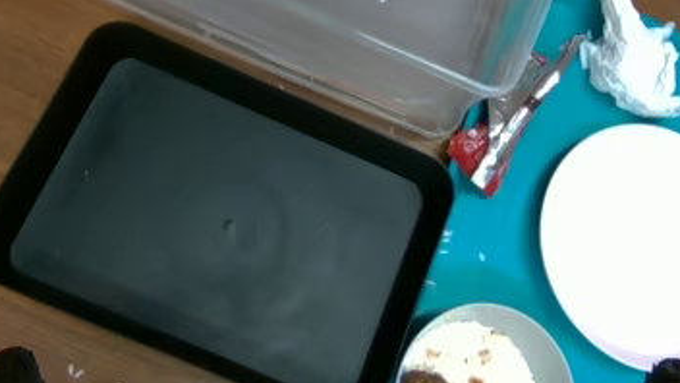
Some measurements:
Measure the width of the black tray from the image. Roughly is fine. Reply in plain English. I'd put it at 194mm.
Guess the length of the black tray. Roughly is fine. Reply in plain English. Looks like 282mm.
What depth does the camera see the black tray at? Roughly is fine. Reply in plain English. Close to 431mm.
